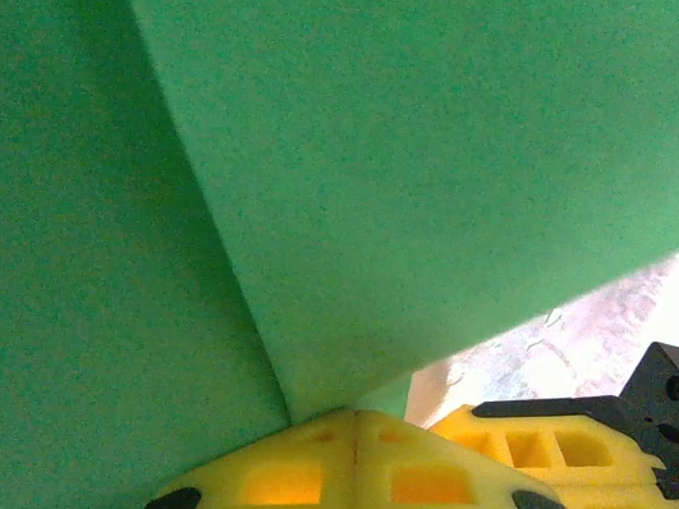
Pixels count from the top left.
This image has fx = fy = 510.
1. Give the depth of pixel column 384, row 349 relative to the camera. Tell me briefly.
In camera coordinates, pixel column 384, row 349 has a depth of 7.9cm.
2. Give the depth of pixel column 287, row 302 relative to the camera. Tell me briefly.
In camera coordinates, pixel column 287, row 302 has a depth of 6.8cm.
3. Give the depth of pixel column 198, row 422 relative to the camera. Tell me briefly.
In camera coordinates, pixel column 198, row 422 has a depth of 6.9cm.
